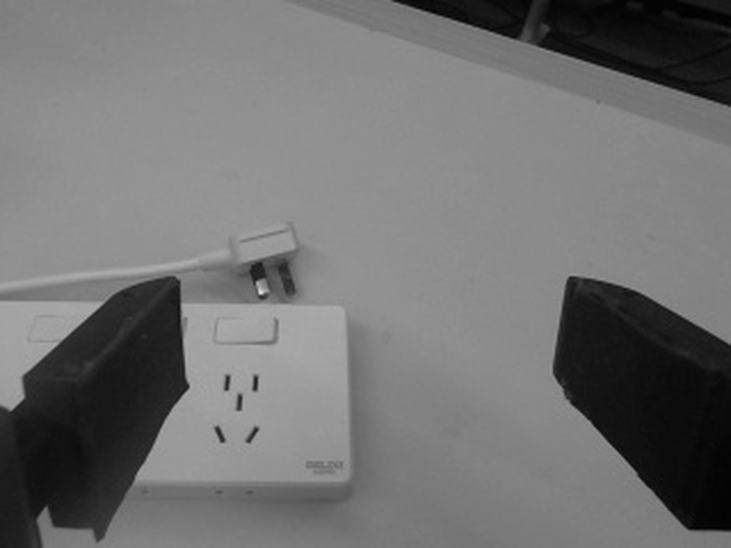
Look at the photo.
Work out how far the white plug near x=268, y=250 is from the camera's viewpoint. 25.6 cm
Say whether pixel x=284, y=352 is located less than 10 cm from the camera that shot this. no
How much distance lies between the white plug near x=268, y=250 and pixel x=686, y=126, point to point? 34.5 cm
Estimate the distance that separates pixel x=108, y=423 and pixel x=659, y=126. 44.2 cm
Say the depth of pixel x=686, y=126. 40.1 cm
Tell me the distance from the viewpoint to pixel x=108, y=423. 6.7 cm
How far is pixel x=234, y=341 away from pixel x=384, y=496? 9.8 cm
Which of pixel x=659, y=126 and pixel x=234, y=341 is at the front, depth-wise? pixel x=234, y=341
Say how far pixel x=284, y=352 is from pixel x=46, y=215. 18.9 cm
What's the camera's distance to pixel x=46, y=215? 29.5 cm
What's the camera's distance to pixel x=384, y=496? 22.1 cm
